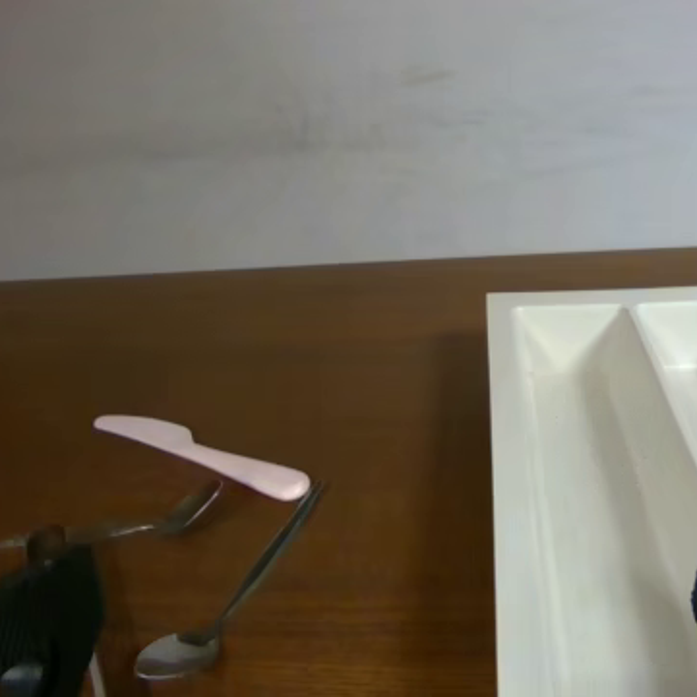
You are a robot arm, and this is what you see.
If you crop this photo from the top edge downward, is the pale pink plastic knife at (273, 481) the last of the two to be cut away, compared with the metal spoon at (179, 655)? -> No
Which of the gripper's sides, left or right, faces the metal spoon at (179, 655) from the wrist camera's view? -> Left
If the camera were rotated 180 degrees about its viewing axis, would the pale pink plastic knife at (273, 481) appear to the right of the gripper? -> Yes
